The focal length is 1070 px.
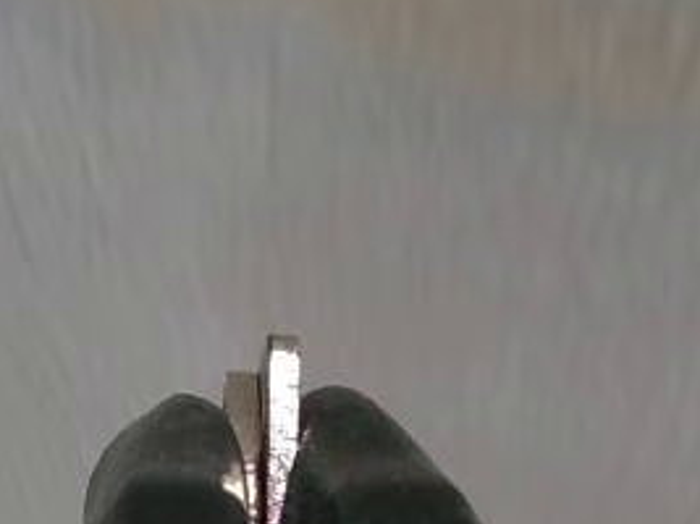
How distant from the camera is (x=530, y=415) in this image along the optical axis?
0.505ft

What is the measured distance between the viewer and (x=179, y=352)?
0.525ft

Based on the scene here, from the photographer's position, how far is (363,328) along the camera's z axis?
0.500ft

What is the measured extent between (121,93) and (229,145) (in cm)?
1.6

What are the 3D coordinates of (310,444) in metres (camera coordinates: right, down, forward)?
(-0.003, 0.015, 0.087)

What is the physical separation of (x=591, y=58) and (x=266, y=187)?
0.042m

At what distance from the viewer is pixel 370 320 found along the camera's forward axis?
0.497 feet

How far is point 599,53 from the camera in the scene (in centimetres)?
12.9

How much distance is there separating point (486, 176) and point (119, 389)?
0.066 m

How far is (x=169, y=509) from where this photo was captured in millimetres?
72

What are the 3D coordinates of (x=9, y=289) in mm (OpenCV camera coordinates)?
(-52, 4, 160)

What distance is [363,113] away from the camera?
0.451 ft

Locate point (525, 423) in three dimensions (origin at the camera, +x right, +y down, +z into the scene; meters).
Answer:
(0.024, 0.023, 0.155)

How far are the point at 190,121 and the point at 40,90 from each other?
2.1 centimetres

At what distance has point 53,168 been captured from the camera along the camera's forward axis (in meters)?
0.148

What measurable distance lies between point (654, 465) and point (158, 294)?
2.86 inches

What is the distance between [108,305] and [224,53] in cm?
4.3

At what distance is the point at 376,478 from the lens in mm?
78
